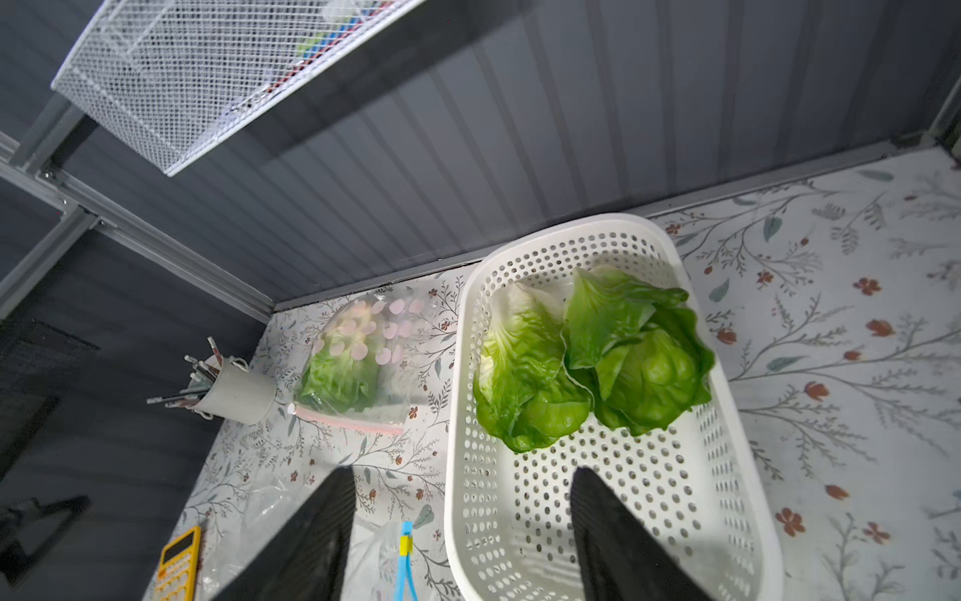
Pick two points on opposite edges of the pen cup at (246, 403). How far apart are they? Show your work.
Physical span ≈ 11.1 cm
Opposite edges: (214, 382), (265, 416)
Apparent span = √((265 − 214)² + (416 − 382)²) = 61 px
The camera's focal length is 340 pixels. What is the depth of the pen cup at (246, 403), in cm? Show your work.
Distance from the camera = focal length × physical span ÷ apparent span = 340 × 11.1 ÷ 61 = 61.9 cm
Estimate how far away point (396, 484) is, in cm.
44.8
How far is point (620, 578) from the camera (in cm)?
6.8
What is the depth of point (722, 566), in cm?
26.0
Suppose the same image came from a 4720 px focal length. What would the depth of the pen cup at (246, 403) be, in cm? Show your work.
Distance from the camera = focal length × physical span ÷ apparent span = 4720 × 11.1 ÷ 61 = 858.9 cm
